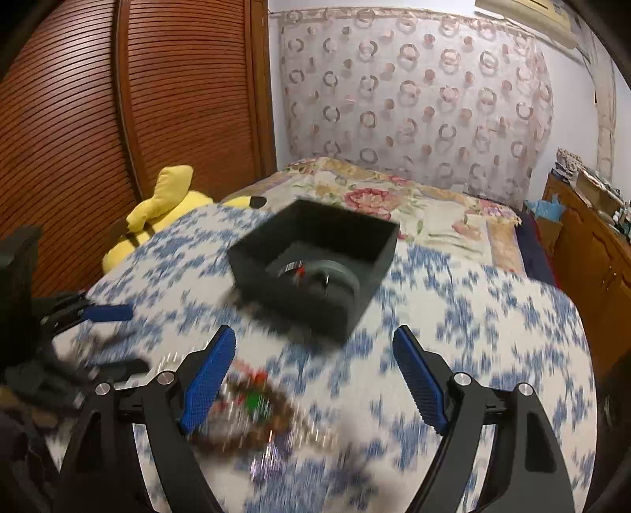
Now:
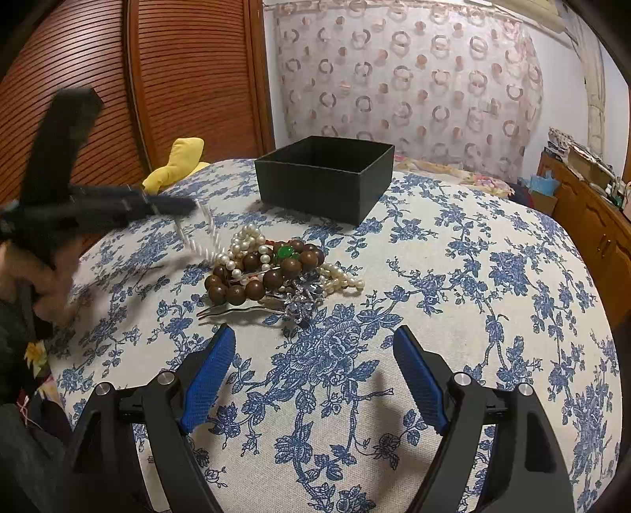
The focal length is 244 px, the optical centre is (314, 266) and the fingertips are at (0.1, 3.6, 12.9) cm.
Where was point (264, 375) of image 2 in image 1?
out of view
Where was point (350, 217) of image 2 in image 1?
[335, 333]
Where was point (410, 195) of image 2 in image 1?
[412, 286]
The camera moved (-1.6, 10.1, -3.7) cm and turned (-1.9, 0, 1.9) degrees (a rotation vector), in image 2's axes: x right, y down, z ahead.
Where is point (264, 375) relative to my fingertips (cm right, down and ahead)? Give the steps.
Same point in image 1: out of view, so can't triangulate
Depth by eye ≈ 13.1 cm
Right of the camera ≈ -2.9 cm
Down from the camera ≈ 6.4 cm
Offset = (right, down, depth) - fingertips = (-2.9, 6.4, 13.1) - (0.1, 3.6, 12.9) = (-3.0, 2.8, 0.2) cm
Between the fingers? no
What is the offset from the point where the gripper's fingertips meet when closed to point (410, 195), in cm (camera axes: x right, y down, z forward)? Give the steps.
Same point in image 1: (412, 286)
Lens distortion: too large to triangulate
Depth by eye ≈ 28.8 cm
Right of the camera ≈ 12.4 cm
Down from the camera ≈ -9.2 cm
Offset = (right, down, depth) - fingertips = (12.4, -9.2, 28.8) - (0.1, 3.6, 12.9) = (12.3, -12.8, 15.9) cm
Between the fingers? no
